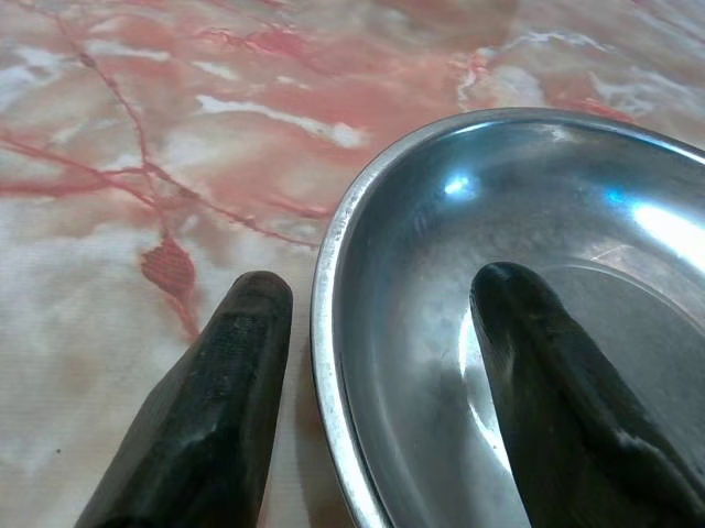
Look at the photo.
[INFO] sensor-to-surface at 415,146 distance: 5.7 inches
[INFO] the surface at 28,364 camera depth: 4.4 inches
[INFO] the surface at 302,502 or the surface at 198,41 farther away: the surface at 198,41
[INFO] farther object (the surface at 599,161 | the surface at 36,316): the surface at 599,161
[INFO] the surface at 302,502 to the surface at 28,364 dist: 3.1 inches
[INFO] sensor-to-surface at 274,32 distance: 9.6 inches
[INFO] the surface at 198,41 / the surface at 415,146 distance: 5.9 inches
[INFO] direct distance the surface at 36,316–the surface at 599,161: 7.7 inches
